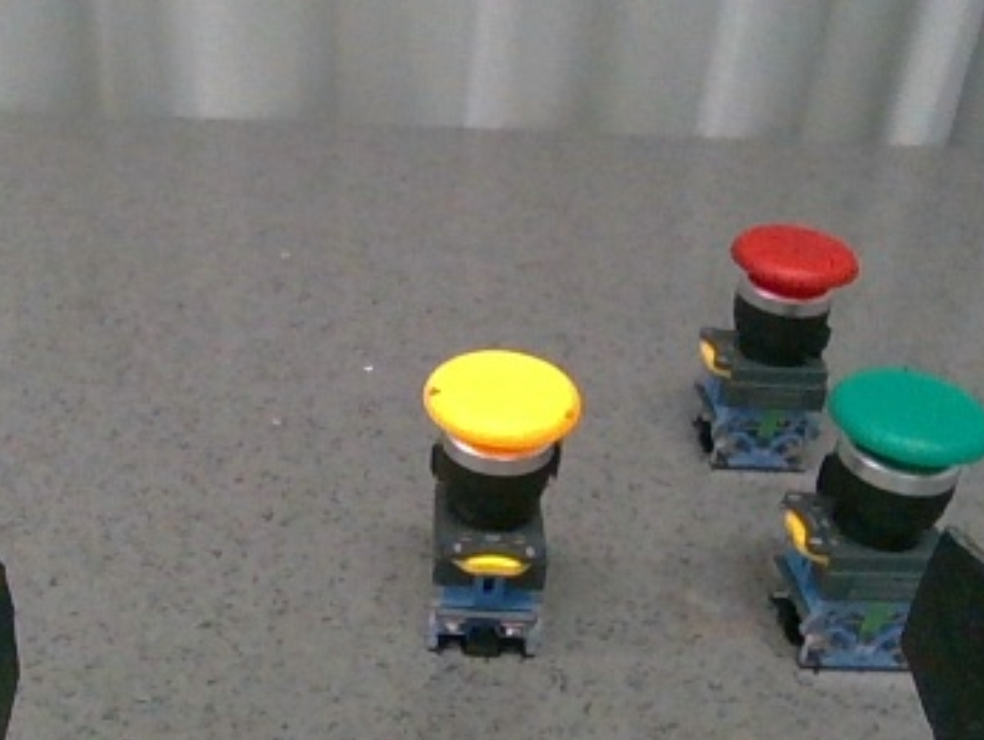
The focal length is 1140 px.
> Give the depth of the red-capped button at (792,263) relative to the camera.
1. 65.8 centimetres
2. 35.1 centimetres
2
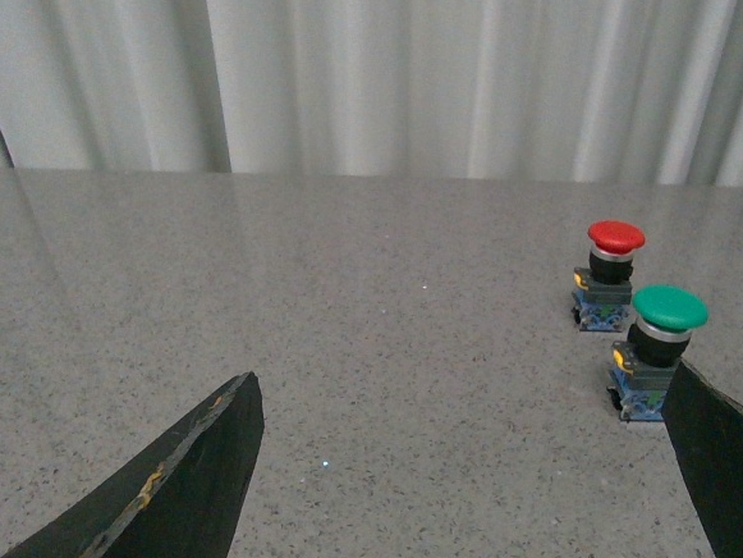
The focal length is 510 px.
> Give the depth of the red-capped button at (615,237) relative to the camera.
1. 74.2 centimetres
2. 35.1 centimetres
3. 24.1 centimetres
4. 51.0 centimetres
2
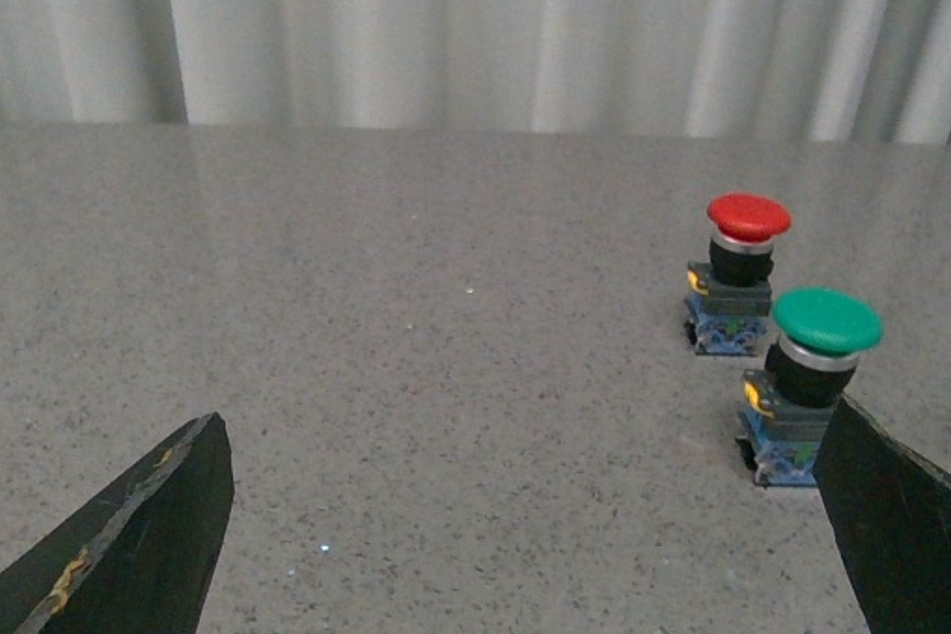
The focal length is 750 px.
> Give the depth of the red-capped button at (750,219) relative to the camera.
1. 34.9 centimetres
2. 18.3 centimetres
1
